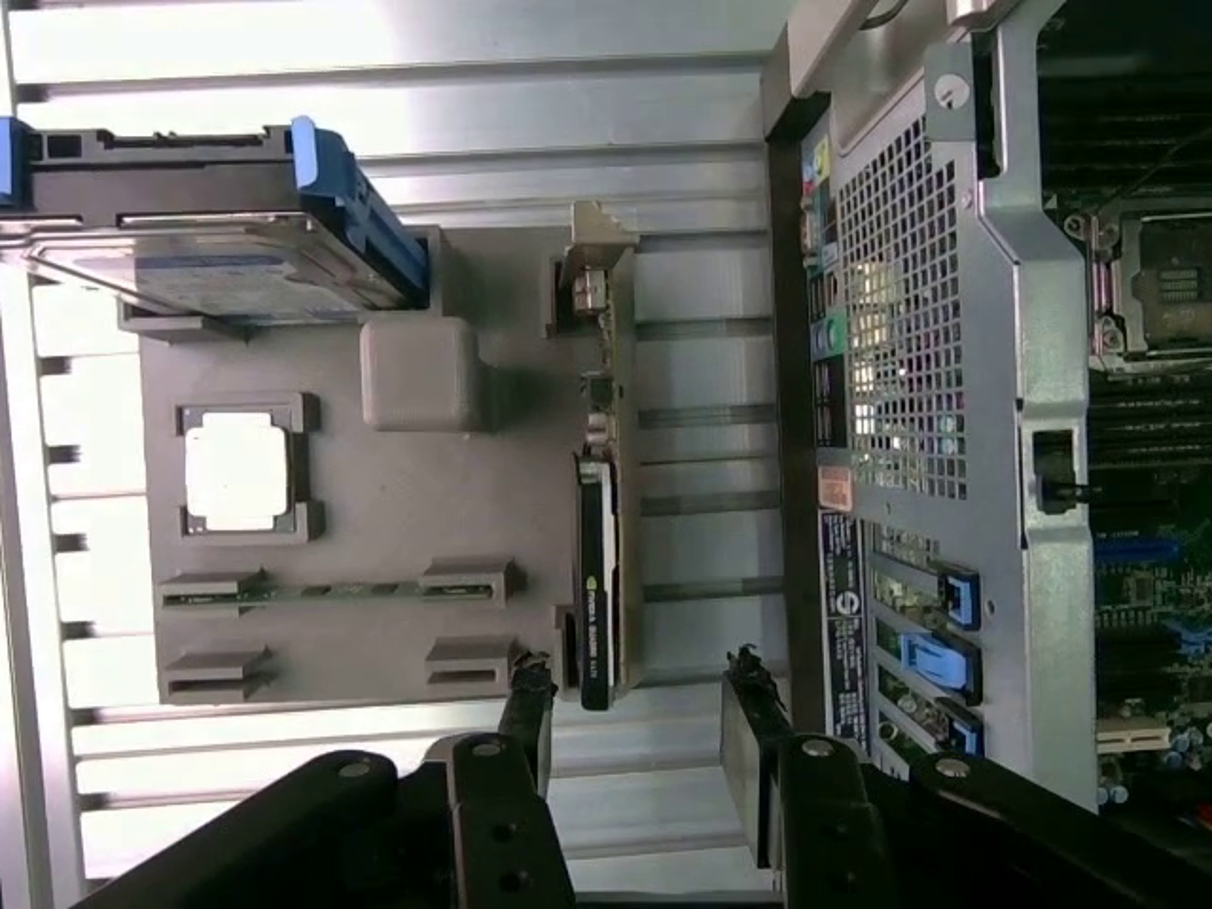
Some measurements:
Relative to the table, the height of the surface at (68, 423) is 0.0cm.
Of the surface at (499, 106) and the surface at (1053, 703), the surface at (1053, 703) is higher.
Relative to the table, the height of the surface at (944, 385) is 13.2cm.
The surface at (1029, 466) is 16.8cm above the table.
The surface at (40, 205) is 15.6cm above the table.
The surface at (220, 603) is 3.5cm above the table.
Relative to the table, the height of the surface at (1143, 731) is 3.1cm.
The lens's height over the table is 33.9cm.
